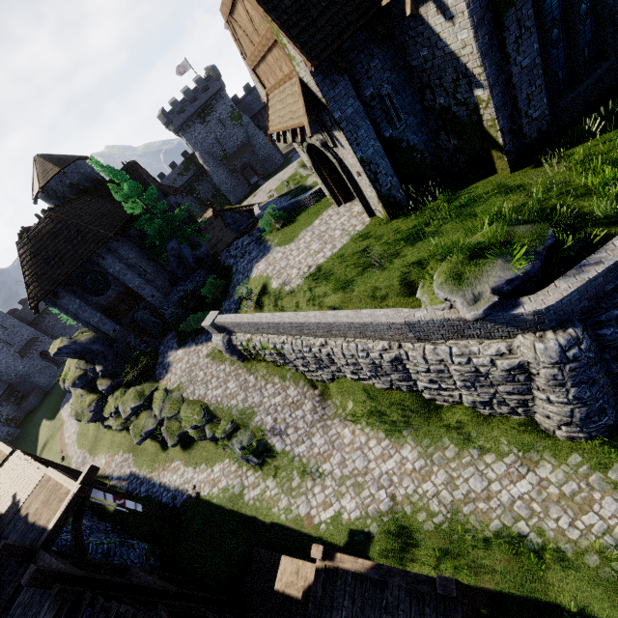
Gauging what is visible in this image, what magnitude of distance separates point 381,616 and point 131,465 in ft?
64.7

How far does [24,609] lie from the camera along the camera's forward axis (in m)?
7.94

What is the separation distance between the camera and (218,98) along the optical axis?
162 feet

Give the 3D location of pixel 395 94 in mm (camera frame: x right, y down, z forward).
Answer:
(2991, -7437, 10695)

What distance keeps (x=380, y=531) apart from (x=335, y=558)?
3258 mm

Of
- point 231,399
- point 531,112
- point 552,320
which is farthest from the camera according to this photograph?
point 231,399

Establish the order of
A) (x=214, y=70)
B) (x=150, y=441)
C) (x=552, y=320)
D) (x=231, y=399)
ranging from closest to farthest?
(x=552, y=320), (x=231, y=399), (x=150, y=441), (x=214, y=70)

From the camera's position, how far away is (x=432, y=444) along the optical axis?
34.6ft

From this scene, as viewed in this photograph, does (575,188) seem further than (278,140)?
No

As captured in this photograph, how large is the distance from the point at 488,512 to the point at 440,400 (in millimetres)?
3233

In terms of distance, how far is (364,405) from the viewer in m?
12.4

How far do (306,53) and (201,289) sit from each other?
49.8 ft

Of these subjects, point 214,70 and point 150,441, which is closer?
point 150,441

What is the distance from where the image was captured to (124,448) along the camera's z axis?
21.7m

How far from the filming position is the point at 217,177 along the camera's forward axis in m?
53.5

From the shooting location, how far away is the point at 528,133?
940 centimetres

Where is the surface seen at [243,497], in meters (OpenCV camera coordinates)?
(-2.87, 8.32, 13.62)

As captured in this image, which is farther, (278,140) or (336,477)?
(278,140)

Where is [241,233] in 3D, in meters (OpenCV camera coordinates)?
(-5.34, -6.04, 24.61)

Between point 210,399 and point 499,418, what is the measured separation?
45.2 ft

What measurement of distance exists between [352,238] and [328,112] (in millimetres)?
4919

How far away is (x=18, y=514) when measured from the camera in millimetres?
11625

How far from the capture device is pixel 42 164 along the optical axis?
27.6 meters
